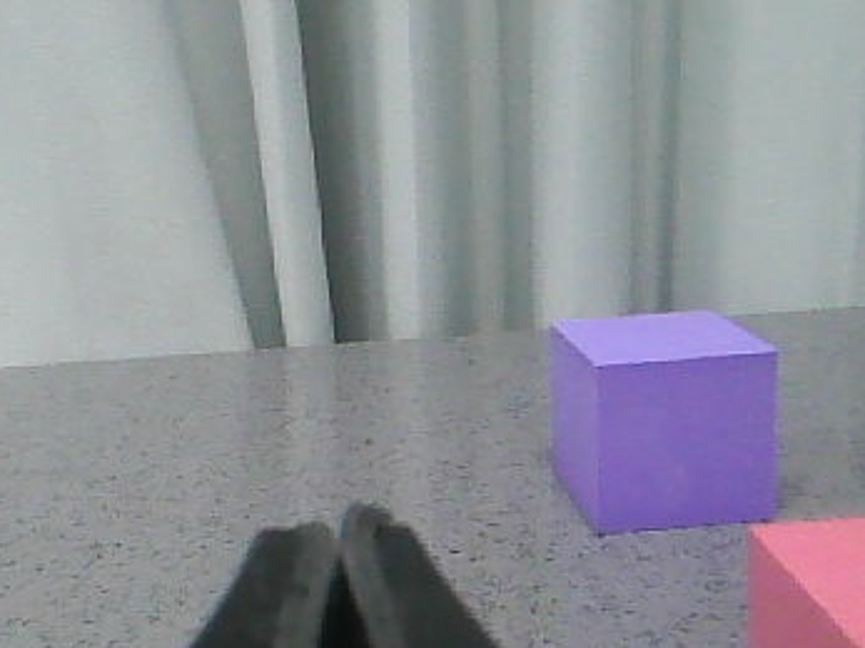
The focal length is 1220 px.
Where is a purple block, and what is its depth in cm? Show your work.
Pixel: (664, 402)
Endpoints: (555, 425), (774, 416)
Apparent span = √((774 − 555)² + (425 − 416)²) = 219 px
True span ≈ 7.8 cm
Depth = focal length × true span / apparent span = 1220 × 7.8 / 219 = 43.5 cm
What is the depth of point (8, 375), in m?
0.656
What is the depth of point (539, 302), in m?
0.690
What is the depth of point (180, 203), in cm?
65.5
